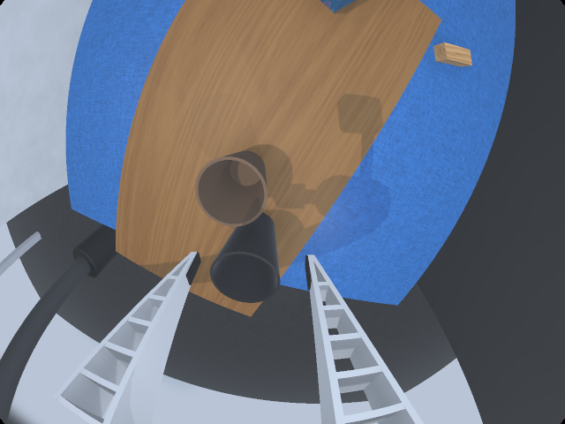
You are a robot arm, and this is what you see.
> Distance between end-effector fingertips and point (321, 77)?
8.6 inches.
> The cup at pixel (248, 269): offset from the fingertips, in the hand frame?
Left 0.9 inches, down 3.9 inches, forward 3.8 inches.
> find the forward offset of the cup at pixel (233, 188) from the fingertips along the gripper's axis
5.5 inches.
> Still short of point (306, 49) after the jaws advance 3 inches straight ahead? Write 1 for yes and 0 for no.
1
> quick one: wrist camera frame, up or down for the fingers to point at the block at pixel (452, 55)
Up.
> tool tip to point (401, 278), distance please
13.5 inches.
